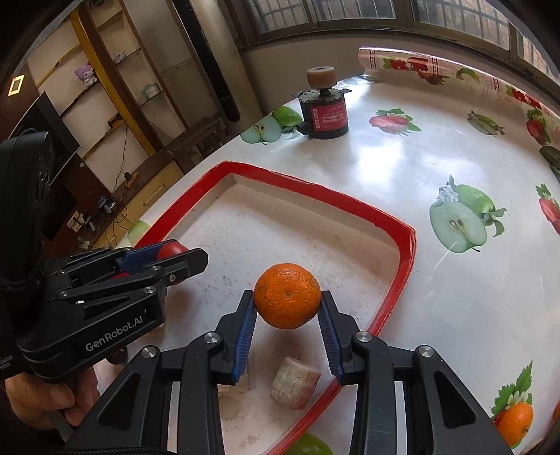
* **the spot at pixel (363,133) depth estimate:** 0.24 metres
* **the spot at pixel (193,153) depth estimate:** 1.35 metres
* **the spot at pixel (380,333) depth estimate:** 0.12 metres
* **the spot at pixel (287,68) depth estimate:** 1.28 metres
* **the spot at pixel (446,152) depth estimate:** 0.19 metres
* **the spot at pixel (196,410) depth estimate:** 0.04 metres
* **camera range to the spot at pixel (335,93):** 0.21 metres
